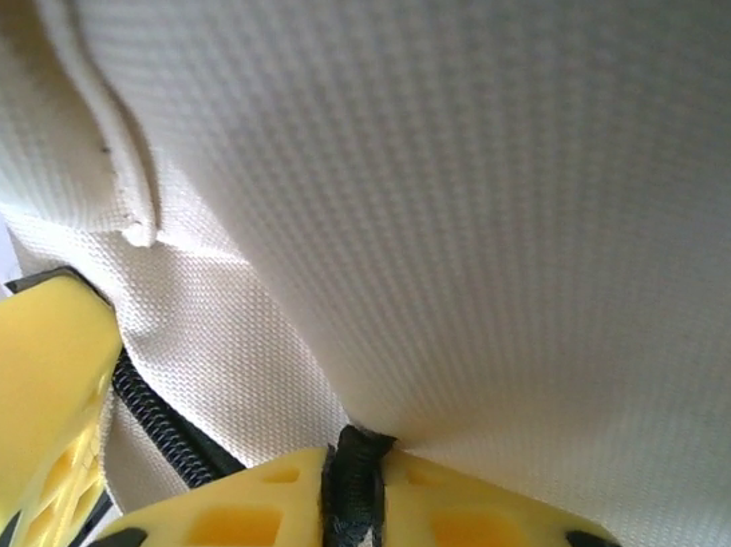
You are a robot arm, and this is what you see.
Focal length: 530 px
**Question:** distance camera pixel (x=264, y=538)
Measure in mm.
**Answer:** about 68mm

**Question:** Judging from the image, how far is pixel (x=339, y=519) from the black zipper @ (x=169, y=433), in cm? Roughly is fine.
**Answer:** about 3cm

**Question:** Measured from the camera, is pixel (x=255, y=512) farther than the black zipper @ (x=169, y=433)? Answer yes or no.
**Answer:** no

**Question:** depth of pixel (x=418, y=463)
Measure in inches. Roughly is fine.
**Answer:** about 3in

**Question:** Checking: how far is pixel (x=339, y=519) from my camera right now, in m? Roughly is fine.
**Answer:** about 0.09m

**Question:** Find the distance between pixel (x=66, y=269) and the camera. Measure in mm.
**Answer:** about 91mm

